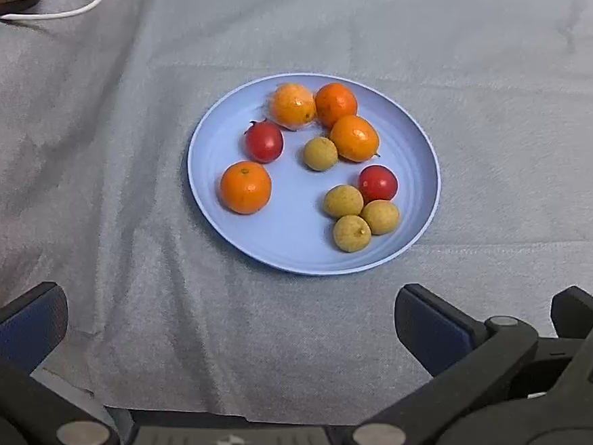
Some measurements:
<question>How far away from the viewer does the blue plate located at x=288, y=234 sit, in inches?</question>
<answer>14 in</answer>
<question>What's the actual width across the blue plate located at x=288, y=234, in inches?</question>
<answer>8 in</answer>
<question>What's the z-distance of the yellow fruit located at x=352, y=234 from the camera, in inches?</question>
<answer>14 in</answer>
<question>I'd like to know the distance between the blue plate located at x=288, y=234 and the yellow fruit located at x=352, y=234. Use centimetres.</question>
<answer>5 cm</answer>
